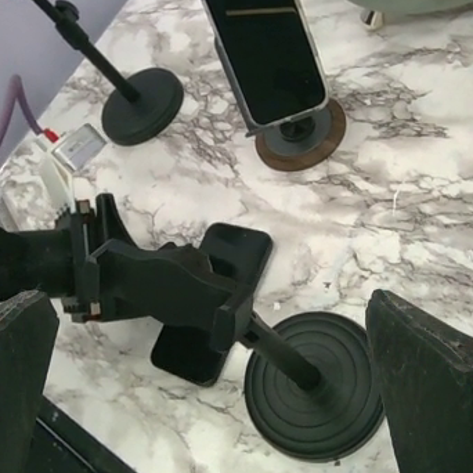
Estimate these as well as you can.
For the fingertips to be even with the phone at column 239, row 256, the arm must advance 8.7 inches.
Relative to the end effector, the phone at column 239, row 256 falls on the right.
